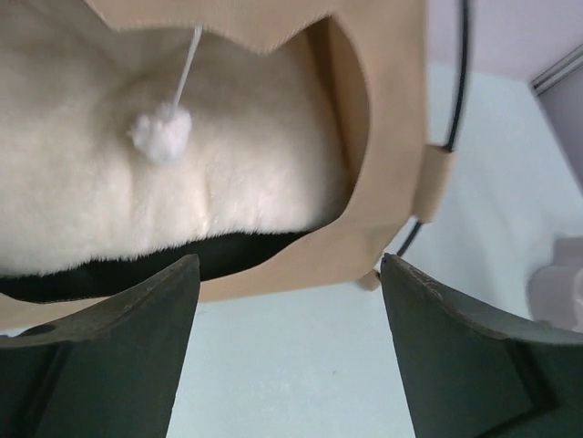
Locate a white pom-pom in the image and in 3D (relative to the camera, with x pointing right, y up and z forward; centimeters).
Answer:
(161, 132), at (-8.7, 5.8, 23.2)

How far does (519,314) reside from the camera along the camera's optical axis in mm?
477

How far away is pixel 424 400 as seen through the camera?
0.339 feet

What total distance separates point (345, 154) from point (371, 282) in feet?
0.482

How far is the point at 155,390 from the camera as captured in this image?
10.2 cm

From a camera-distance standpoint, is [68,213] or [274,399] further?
[274,399]

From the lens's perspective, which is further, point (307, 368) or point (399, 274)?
point (307, 368)

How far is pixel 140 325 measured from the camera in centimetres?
9.3

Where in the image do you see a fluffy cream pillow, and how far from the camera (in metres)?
[255, 183], 0.286 metres

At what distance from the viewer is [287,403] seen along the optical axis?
0.324m

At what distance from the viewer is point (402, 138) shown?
0.746 ft

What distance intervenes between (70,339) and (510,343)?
0.080m

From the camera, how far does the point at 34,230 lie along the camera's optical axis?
228 mm

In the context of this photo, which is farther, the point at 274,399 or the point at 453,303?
the point at 274,399

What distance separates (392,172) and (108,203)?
0.660 feet

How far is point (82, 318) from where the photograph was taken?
0.272ft

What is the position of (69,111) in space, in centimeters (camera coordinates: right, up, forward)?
(-15.8, 7.7, 24.7)

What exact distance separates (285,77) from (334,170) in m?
0.092

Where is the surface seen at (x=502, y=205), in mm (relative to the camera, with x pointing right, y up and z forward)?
(325, 25, 552)
